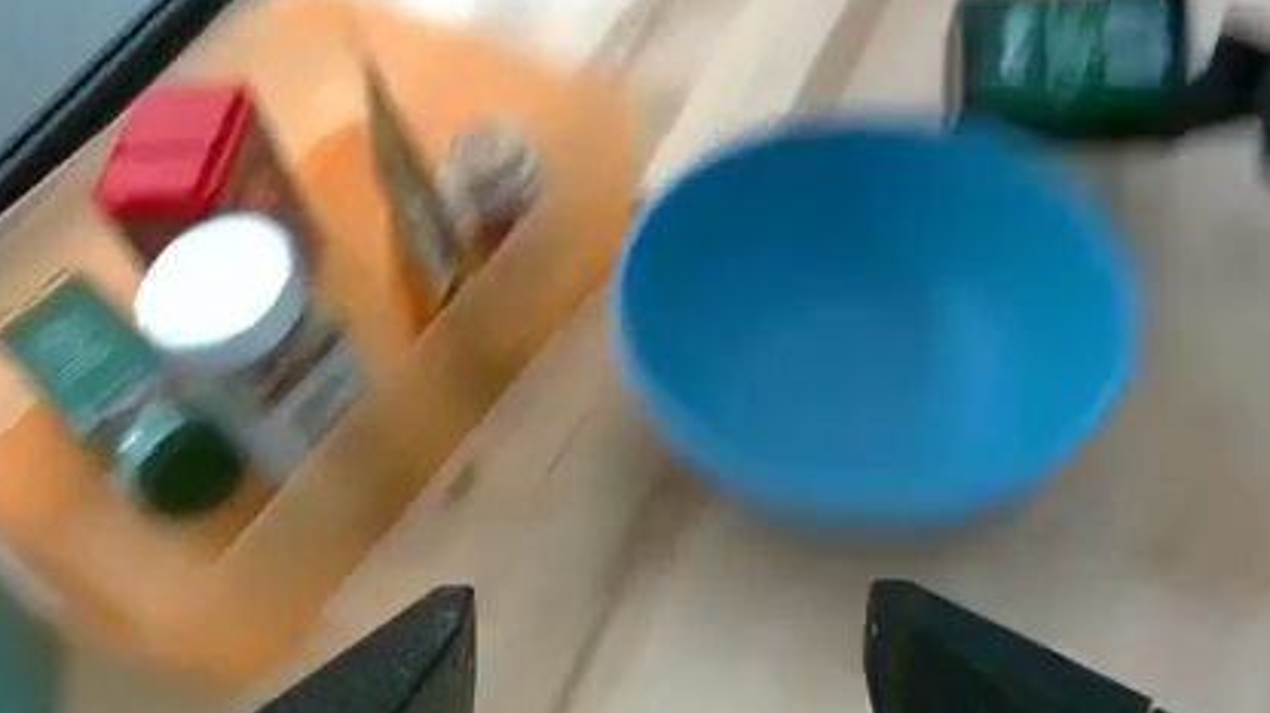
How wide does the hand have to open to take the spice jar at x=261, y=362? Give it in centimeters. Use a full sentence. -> Side to side, the width of the spice jar at x=261, y=362 is about 4.5 cm.
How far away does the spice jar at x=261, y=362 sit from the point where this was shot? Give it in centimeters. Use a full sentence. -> The range from the camera to the spice jar at x=261, y=362 is 27.7 cm.
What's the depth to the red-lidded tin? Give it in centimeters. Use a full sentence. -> The depth at the red-lidded tin is 34.3 cm.
